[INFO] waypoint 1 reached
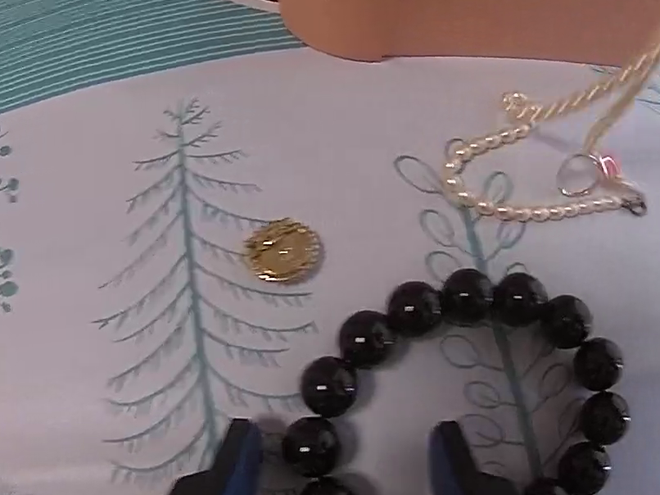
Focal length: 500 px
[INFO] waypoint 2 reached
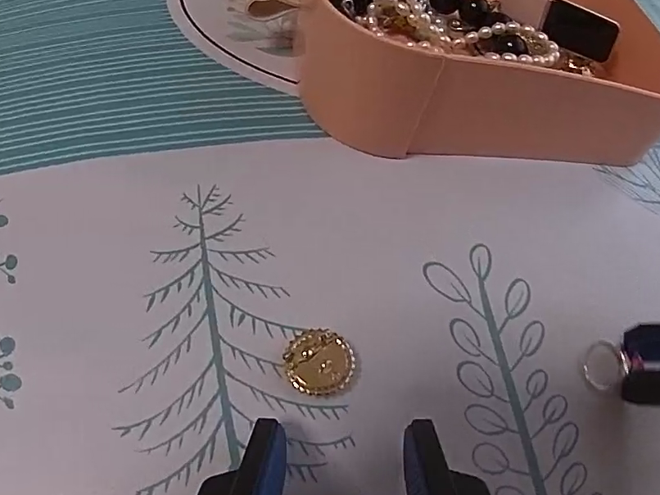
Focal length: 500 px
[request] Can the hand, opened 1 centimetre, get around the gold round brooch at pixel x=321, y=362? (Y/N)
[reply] N
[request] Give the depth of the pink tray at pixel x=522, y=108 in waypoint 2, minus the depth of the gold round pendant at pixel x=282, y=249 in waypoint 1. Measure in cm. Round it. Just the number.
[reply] 2
